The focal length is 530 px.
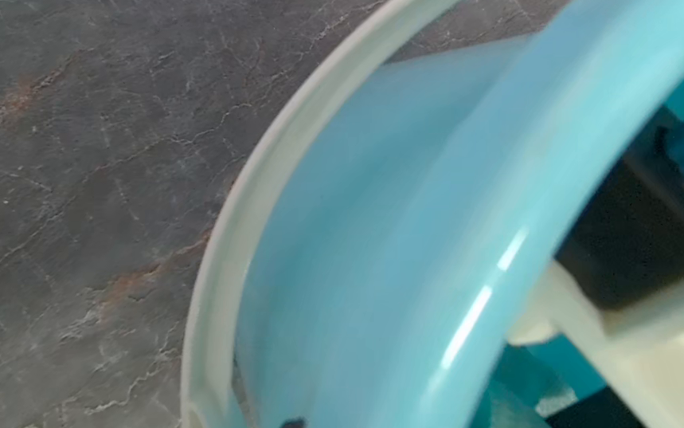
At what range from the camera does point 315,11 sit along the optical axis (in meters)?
0.31

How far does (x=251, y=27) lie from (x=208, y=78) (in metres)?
0.04

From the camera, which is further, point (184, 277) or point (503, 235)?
point (184, 277)

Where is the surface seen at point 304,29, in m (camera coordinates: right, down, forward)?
(-0.022, -0.102, 0.306)

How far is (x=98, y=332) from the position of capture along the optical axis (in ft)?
0.83

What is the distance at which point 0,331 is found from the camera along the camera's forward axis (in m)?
0.24

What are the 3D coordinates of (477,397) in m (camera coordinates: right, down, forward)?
(0.015, 0.019, 0.065)

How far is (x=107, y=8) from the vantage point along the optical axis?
0.27m

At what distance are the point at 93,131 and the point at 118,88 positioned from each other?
0.081 feet

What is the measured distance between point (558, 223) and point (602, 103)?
1.4 cm

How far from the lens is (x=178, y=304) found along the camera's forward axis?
26.6 centimetres

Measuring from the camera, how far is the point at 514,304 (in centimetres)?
6.2

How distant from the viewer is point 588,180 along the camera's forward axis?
6.2cm

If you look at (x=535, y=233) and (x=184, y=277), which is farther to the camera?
(x=184, y=277)

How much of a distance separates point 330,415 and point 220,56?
25.2 cm

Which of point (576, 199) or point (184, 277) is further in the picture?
point (184, 277)

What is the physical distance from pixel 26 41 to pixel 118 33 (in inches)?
1.73

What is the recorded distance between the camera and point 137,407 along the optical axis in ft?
0.84

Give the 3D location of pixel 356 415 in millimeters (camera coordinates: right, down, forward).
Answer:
(2, 21, 64)

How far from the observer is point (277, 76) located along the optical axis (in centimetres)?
29.7

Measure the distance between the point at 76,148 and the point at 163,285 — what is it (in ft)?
0.25
